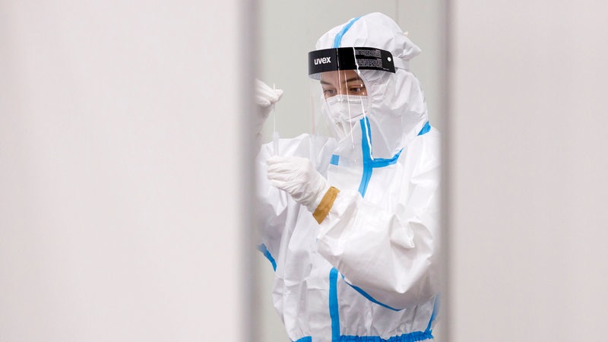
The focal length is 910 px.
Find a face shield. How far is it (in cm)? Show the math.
Pixel: (346, 96)
Edge pixels: (345, 161), (348, 47)
Size in the image = sqrt((348 - 345)^2 + (161 - 47)^2) = 114 px
Physical size ≈ 27.7 cm
Depth = focal length * physical size / size in the image = 910 * 27.7 / 114 = 221.1 cm
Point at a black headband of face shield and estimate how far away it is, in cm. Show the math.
Pixel: (349, 60)
Edge pixels: (308, 61), (392, 58)
Size in the image = sqrt((392 - 308)^2 + (61 - 58)^2) = 84 px
Physical size ≈ 19.8 cm
Depth = focal length * physical size / size in the image = 910 * 19.8 / 84 = 214.5 cm
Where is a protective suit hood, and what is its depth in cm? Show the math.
Pixel: (384, 86)
Edge pixels: (365, 16), (401, 150)
Size in the image = sqrt((401 - 365)^2 + (150 - 16)^2) = 139 px
Physical size ≈ 34.2 cm
Depth = focal length * physical size / size in the image = 910 * 34.2 / 139 = 223.9 cm
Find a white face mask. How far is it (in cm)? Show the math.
Pixel: (345, 112)
Edge pixels: (330, 122), (365, 96)
Size in the image = sqrt((365 - 330)^2 + (122 - 96)^2) = 44 px
Physical size ≈ 10.7 cm
Depth = focal length * physical size / size in the image = 910 * 10.7 / 44 = 221.3 cm
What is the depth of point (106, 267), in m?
1.401
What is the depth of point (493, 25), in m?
1.580
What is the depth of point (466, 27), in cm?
157.5
